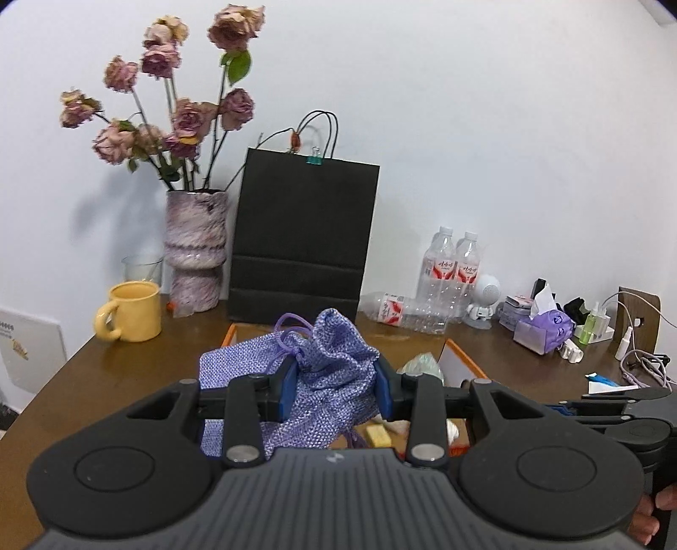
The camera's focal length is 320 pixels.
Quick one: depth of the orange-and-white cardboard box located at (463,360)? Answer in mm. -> 423mm
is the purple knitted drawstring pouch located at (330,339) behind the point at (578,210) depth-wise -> no
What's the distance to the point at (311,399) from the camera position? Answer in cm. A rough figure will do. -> 13cm
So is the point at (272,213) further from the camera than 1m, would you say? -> no
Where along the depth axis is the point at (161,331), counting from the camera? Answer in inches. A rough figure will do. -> 20in
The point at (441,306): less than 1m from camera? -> yes
